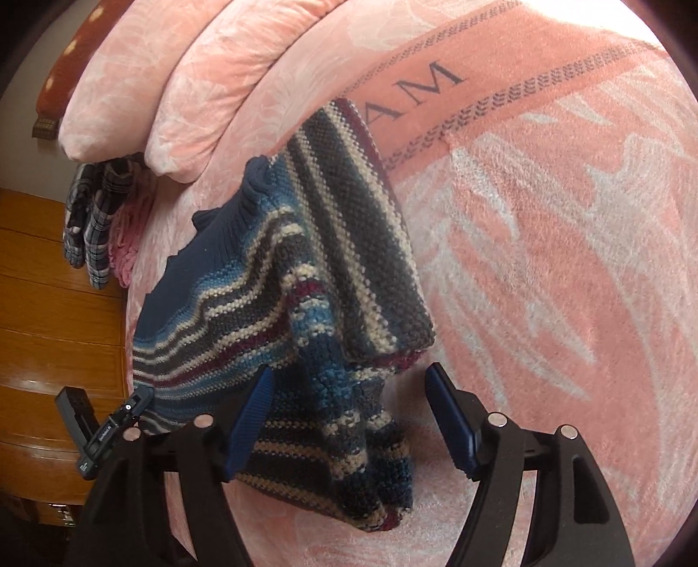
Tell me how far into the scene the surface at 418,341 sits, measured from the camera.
Approximately 0.102 m.
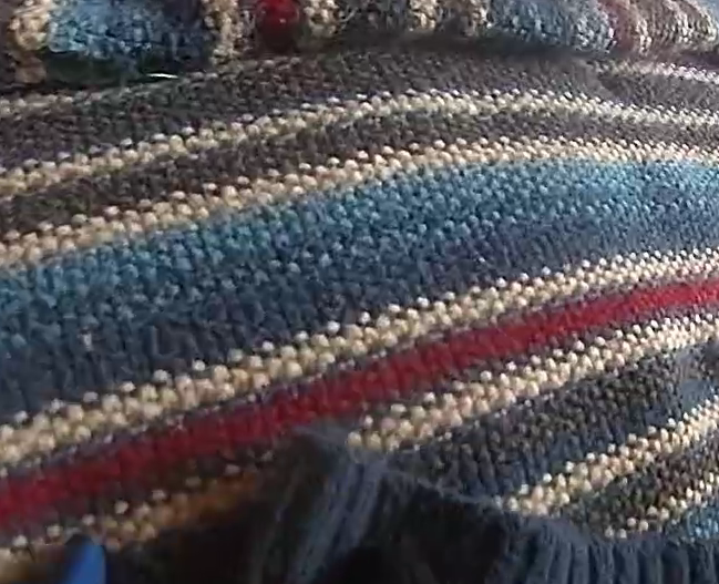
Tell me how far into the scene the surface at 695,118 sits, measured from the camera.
Approximately 0.233 m.
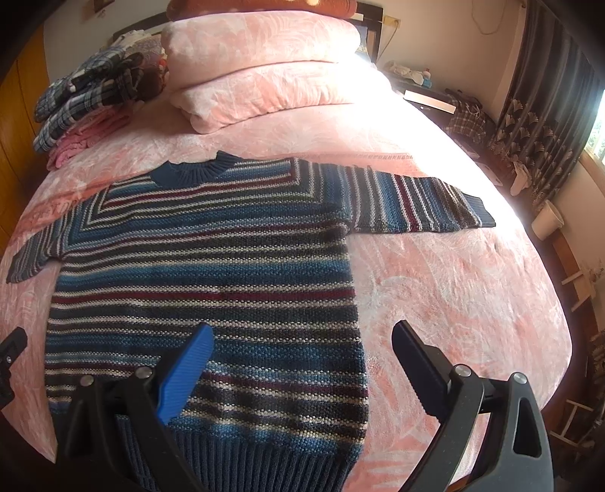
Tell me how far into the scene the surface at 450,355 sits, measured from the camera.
Approximately 0.245 m.
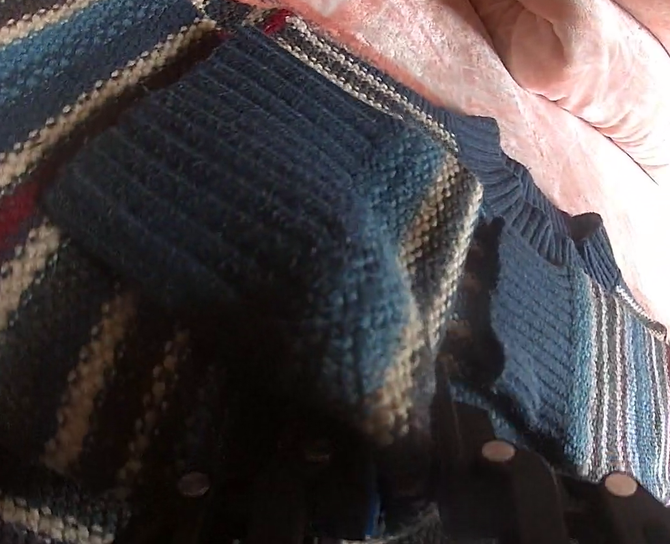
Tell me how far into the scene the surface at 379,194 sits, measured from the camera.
Approximately 0.116 m.
